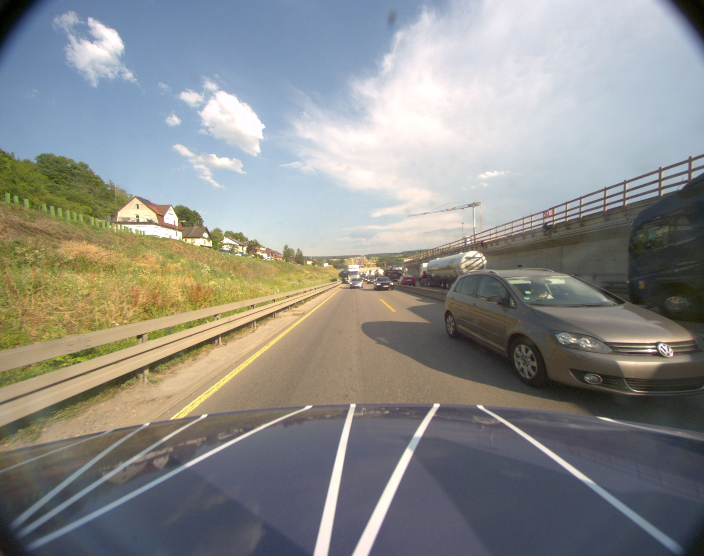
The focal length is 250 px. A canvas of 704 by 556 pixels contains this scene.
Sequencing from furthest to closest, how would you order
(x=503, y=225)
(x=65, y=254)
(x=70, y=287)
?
(x=503, y=225) > (x=65, y=254) > (x=70, y=287)

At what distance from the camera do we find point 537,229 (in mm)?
20780

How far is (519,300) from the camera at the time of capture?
17.4 feet

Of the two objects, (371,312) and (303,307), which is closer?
(371,312)

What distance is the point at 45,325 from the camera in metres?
4.76

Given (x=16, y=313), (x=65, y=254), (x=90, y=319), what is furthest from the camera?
(x=65, y=254)

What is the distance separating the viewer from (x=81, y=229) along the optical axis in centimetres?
1485

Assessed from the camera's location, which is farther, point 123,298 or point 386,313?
point 386,313

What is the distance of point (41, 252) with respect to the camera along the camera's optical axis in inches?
396

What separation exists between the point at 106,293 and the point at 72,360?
18.3ft

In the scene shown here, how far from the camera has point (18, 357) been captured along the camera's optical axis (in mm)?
4279

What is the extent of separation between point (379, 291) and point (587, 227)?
52.9 feet

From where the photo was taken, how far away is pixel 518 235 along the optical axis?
23186 millimetres

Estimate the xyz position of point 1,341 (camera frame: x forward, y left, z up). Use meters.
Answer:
(4.49, 6.39, -1.10)

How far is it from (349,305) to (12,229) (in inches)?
577

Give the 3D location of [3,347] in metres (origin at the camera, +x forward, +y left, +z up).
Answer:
(4.40, 6.22, -1.19)

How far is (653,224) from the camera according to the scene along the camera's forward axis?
23.8 feet

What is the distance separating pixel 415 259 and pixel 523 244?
40882 millimetres

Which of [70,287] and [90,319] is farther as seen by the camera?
[70,287]

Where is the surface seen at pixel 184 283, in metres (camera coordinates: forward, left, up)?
(10.03, 6.84, -0.10)

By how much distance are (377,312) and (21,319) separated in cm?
989

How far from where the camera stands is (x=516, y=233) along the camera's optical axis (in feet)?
77.4

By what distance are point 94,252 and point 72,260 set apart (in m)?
1.22
